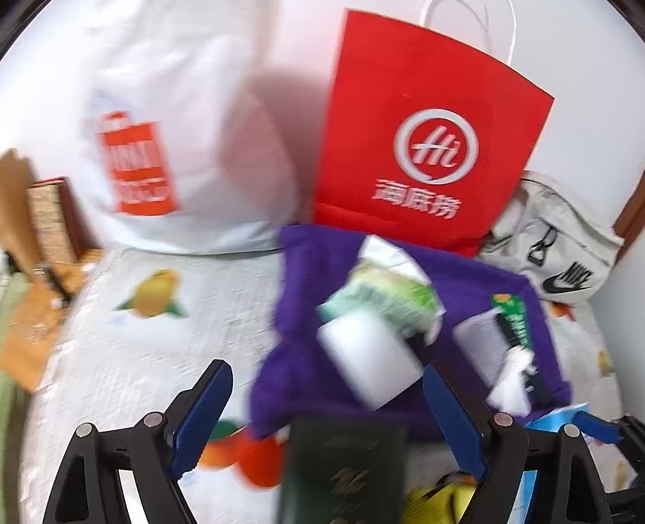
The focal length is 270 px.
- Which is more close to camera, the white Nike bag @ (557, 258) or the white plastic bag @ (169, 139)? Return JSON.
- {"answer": "white plastic bag"}
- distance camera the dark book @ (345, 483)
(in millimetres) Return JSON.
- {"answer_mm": 117}
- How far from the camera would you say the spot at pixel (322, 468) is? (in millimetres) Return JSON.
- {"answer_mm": 122}
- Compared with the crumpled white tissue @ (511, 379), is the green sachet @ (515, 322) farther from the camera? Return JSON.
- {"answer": true}
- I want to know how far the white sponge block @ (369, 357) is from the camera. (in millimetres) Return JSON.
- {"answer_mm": 195}
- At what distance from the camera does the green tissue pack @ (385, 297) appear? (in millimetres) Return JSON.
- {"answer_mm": 205}
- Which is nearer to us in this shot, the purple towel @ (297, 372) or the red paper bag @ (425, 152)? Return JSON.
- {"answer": "purple towel"}
